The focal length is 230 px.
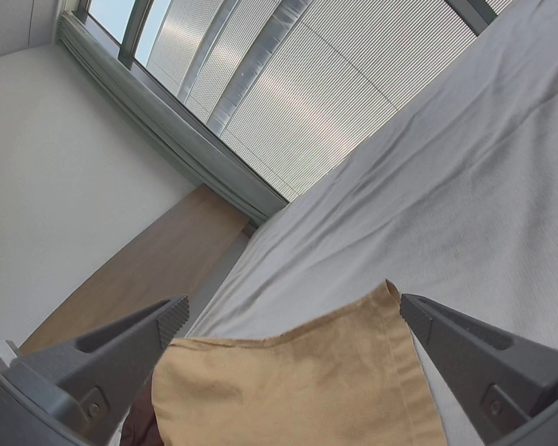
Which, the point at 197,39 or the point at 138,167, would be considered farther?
the point at 138,167

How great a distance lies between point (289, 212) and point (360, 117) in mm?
575

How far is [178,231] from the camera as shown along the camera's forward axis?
1.197 m

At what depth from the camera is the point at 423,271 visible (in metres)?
0.221

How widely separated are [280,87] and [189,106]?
0.670 meters

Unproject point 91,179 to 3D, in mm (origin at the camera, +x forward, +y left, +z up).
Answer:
(1073, 1070, 203)

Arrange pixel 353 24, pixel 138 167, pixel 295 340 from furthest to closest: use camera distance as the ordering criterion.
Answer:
pixel 138 167, pixel 353 24, pixel 295 340

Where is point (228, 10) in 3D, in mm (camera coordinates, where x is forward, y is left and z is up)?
(857, 284, 1075)

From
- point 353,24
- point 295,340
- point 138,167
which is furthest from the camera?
point 138,167

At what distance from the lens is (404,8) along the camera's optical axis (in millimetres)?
605

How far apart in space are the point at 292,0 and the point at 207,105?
0.782m

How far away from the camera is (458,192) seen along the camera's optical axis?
0.236 metres

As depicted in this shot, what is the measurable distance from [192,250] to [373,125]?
3.673 feet

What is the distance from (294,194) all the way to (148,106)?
1.074 metres

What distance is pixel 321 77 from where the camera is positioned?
0.922 m

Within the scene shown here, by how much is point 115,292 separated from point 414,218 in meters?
1.128

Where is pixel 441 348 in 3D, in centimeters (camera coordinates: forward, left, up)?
(6.1, -5.2, -4.4)

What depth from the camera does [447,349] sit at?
0.191 ft

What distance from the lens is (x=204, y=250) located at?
4.021ft

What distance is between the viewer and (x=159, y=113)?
1206 mm

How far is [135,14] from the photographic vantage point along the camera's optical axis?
0.975 m

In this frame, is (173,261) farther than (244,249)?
No

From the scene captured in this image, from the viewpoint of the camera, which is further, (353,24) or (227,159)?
(227,159)
